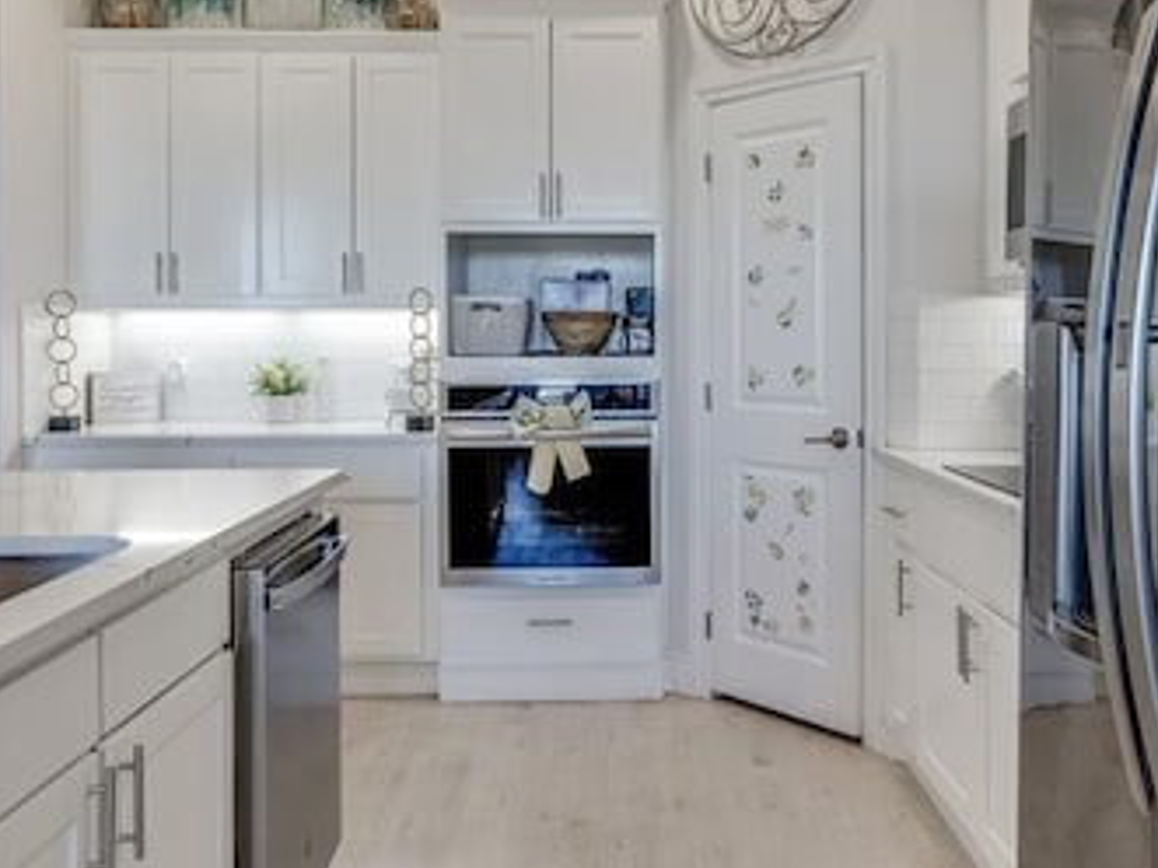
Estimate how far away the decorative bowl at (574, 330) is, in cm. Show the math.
Edges: (542, 325), (616, 325)
Physical size ≈ 26.2 cm
Apparent size = 616 − 542 = 74 px
Focal length ≈ 1100 px
Distance from the camera = focal length × physical size / apparent size = 1100 × 26.2 / 74 = 389.5 cm
